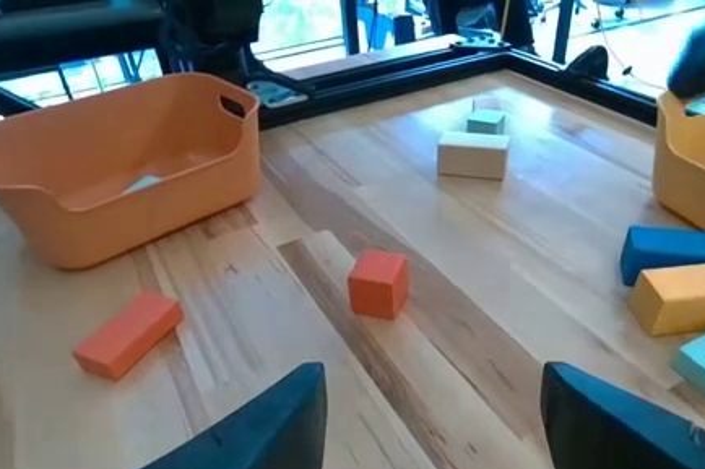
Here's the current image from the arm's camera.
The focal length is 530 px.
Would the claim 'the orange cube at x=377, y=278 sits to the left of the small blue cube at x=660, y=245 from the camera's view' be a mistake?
No
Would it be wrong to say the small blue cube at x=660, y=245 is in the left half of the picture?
Yes
